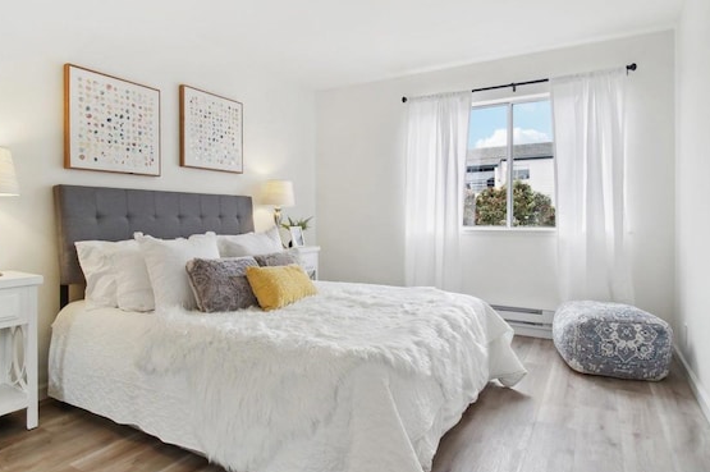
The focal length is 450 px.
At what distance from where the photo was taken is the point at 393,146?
15.1 feet

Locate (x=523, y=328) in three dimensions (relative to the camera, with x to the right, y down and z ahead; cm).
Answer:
(152, 83, 405)

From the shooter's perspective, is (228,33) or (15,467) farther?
(228,33)

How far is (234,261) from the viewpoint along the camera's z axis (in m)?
2.61

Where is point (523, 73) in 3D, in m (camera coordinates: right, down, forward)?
(1.50, -1.45, 3.99)

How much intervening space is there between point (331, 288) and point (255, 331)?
3.66 ft

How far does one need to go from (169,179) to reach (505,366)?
2695 millimetres

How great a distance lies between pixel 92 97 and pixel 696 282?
3953 millimetres

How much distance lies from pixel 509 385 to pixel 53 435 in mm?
2554

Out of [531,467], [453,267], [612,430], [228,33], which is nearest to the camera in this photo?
[531,467]

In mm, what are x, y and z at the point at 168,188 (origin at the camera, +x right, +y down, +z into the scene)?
(-1412, -358, 3357)

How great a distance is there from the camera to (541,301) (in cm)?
398

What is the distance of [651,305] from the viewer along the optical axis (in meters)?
3.57

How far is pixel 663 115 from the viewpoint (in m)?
3.50

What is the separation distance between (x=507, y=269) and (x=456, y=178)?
96 cm

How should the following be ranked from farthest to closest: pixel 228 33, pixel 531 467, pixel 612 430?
1. pixel 228 33
2. pixel 612 430
3. pixel 531 467

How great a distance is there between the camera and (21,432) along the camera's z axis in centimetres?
226

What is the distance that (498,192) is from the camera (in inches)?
166

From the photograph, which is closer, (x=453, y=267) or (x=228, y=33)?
(x=228, y=33)

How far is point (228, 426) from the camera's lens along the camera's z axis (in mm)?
1793

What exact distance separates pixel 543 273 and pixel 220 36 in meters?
3.33

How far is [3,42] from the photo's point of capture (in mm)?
2456

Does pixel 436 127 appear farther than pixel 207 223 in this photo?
Yes
